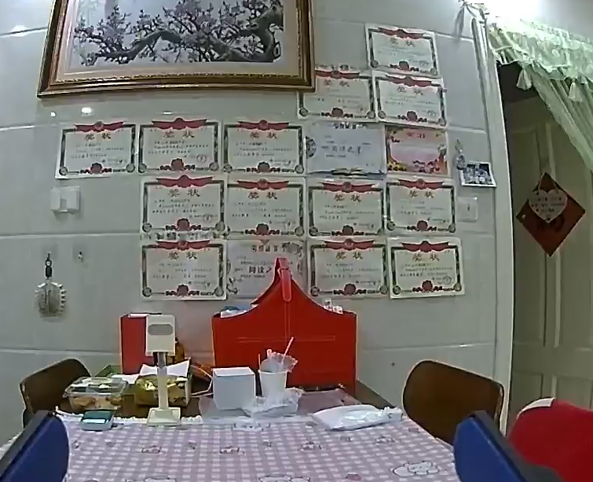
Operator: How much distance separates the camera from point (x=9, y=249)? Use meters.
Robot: 1.46 meters, roughly.
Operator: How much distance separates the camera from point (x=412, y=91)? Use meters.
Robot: 1.70 meters, roughly.
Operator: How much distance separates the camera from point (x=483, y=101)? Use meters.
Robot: 1.74 meters, roughly.
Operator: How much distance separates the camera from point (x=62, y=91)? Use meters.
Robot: 1.50 meters, roughly.
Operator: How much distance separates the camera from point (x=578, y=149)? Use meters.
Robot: 1.76 meters, roughly.
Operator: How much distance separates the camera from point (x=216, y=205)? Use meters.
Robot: 1.57 meters, roughly.
